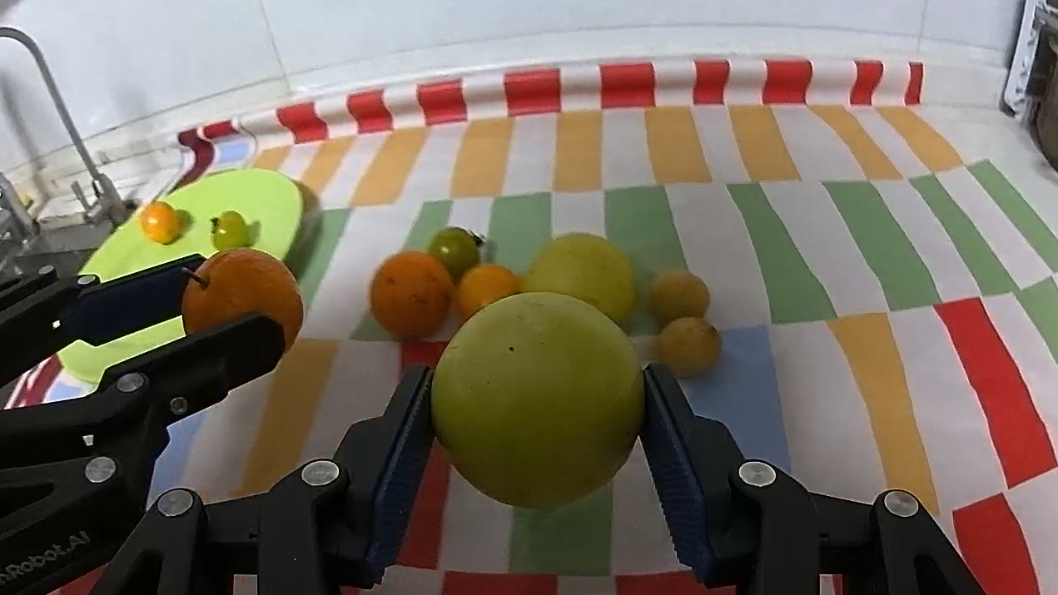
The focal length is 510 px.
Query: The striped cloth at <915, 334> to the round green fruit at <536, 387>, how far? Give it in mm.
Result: About 218 mm apart.
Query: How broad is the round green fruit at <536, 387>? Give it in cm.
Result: Maybe 4.4 cm.
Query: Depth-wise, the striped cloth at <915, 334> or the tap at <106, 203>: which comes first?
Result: Should be the striped cloth.
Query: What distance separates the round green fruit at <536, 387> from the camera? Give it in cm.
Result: The camera is 9.2 cm from the round green fruit at <536, 387>.
